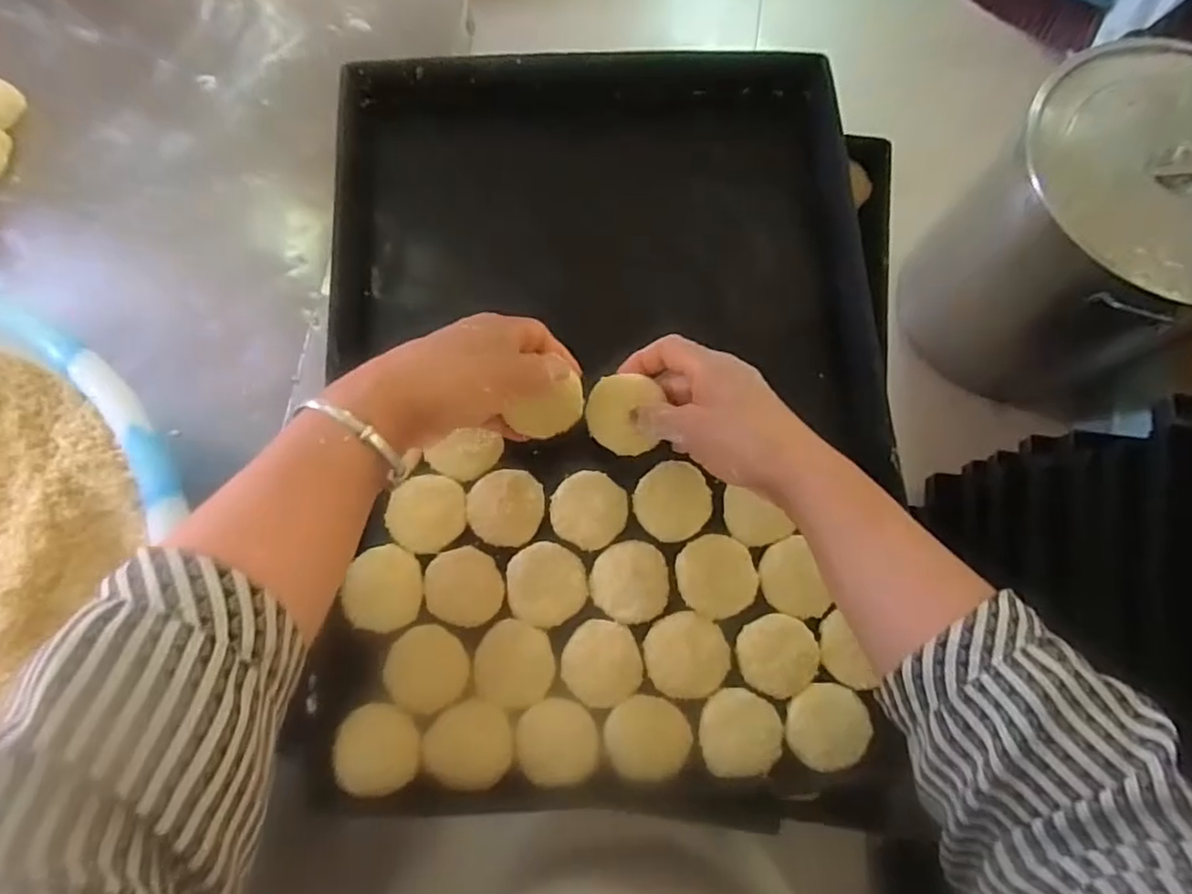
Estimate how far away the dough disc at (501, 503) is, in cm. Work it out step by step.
Edges: (466, 508), (545, 508)
Actual size ≈ 5.8 cm
Size in the image = 545 − 466 = 79 px
Focal length ≈ 640 px
Depth = focal length × actual size / size in the image = 640 × 5.8 / 79 = 47.0 cm
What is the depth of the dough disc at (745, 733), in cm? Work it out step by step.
Edges: (740, 687), (740, 778)
Actual size ≈ 6.1 cm
Size in the image = 778 − 687 = 91 px
Depth = focal length × actual size / size in the image = 640 × 6.1 / 91 = 42.9 cm
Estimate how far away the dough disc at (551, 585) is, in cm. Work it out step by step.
Edges: (546, 541), (546, 629)
Actual size ≈ 6.3 cm
Size in the image = 629 − 541 = 88 px
Depth = focal length × actual size / size in the image = 640 × 6.3 / 88 = 45.8 cm
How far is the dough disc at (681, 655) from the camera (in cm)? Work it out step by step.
Edges: (686, 610), (686, 700)
Actual size ≈ 6.3 cm
Size in the image = 700 − 610 = 90 px
Depth = focal length × actual size / size in the image = 640 × 6.3 / 90 = 44.8 cm
